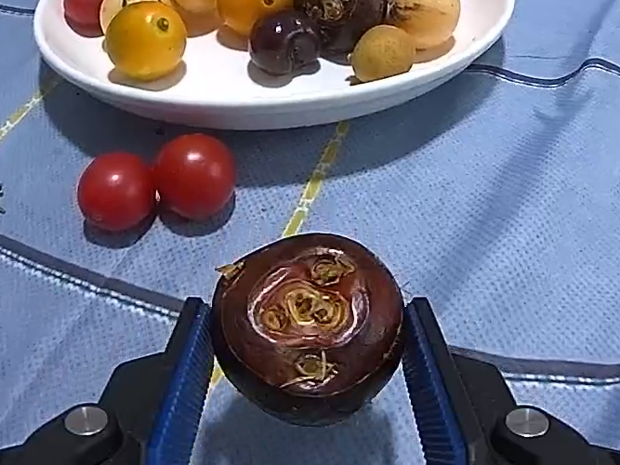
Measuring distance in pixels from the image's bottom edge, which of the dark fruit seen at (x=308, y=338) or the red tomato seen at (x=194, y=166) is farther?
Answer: the red tomato
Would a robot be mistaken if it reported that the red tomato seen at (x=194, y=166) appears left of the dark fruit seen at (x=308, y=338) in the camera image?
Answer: no
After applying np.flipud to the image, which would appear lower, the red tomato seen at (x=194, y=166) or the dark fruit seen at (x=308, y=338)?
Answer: the red tomato
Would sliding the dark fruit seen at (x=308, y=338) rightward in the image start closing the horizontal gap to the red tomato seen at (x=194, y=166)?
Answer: no
